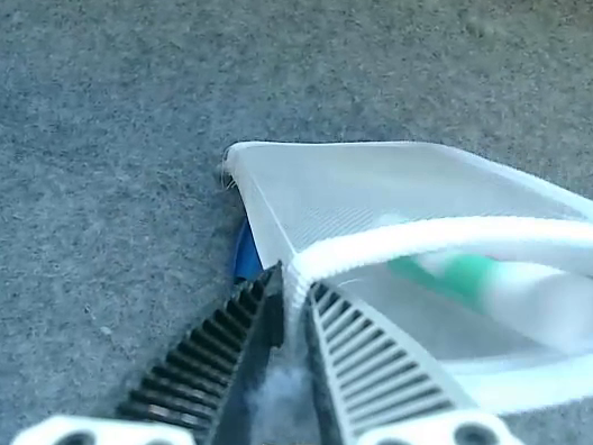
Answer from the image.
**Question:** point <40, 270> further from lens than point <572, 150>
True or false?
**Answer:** false

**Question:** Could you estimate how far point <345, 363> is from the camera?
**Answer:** 9.8 centimeters

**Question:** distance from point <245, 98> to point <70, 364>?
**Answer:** 18.5 centimeters

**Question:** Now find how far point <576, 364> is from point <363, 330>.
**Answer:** 7.1 centimeters

